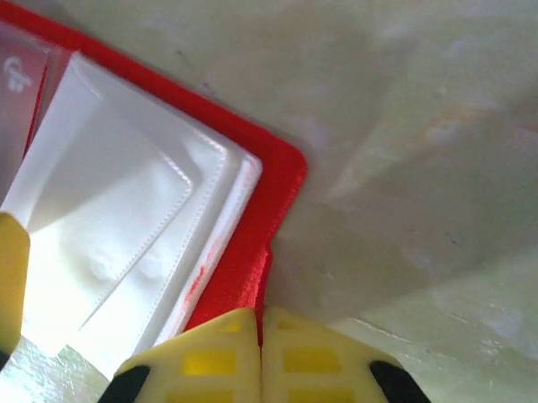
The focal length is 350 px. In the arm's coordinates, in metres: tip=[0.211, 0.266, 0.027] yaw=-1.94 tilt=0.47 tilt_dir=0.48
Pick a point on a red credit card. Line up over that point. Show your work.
Red credit card: pixel (4, 65)
Spot straight below the gripper: (277, 298)
Gap right in the image ≈ -0.091 m
Gap up in the image ≈ 0.077 m
Image right, in the arm's axes = (cos(yaw), sin(yaw)) = (cos(-1.94), sin(-1.94)) = (-0.361, -0.933)
Image up, in the arm's axes = (-sin(yaw), cos(yaw)) = (0.933, -0.361)
Move = gap right * image right + gap up * image up = -0.091 * (-0.361, -0.933) + 0.077 * (0.933, -0.361) = (0.105, 0.057) m
Target = tip + move = (0.211, 0.266) + (0.105, 0.057) = (0.316, 0.323) m
Length of the move = sqrt(0.105^2 + 0.057^2) = 0.119 m
Lined up to begin with (within 0.02 m)? 0.119 >= 0.02, so no
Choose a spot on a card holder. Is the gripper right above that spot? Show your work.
Card holder: pixel (94, 168)
Spot straight below the gripper: (277, 298)
Gap right in the image ≈ -0.057 m
Gap up in the image ≈ 0.041 m
Image right, in the arm's axes = (cos(yaw), sin(yaw)) = (cos(-1.94), sin(-1.94)) = (-0.361, -0.933)
Image up, in the arm's axes = (-sin(yaw), cos(yaw)) = (0.933, -0.361)
Move = gap right * image right + gap up * image up = -0.057 * (-0.361, -0.933) + 0.041 * (0.933, -0.361) = (0.059, 0.038) m
Target = tip + move = (0.211, 0.266) + (0.059, 0.038) = (0.270, 0.304) m
Length of the move = sqrt(0.059^2 + 0.038^2) = 0.070 m
Lined up (within 0.02 m)? 0.070 >= 0.02, so no
